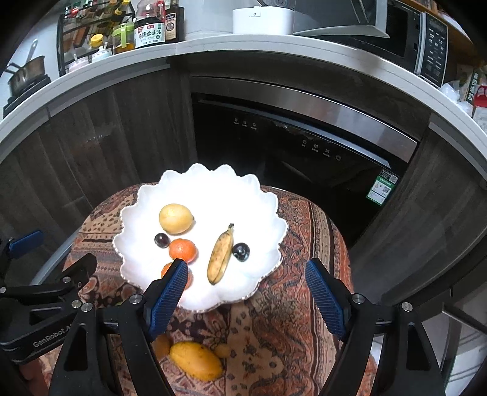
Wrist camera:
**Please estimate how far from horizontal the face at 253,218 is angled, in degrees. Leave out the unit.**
38

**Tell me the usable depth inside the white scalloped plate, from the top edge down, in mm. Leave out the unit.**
59

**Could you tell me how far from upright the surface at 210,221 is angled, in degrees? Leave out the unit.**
79

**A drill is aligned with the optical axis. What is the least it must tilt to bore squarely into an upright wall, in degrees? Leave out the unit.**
45

